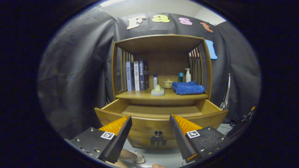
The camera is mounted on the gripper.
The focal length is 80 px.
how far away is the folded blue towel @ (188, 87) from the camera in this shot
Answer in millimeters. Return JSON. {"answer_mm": 392}
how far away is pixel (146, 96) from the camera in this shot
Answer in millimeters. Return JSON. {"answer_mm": 414}
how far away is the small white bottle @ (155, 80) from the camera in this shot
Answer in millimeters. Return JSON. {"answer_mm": 627}
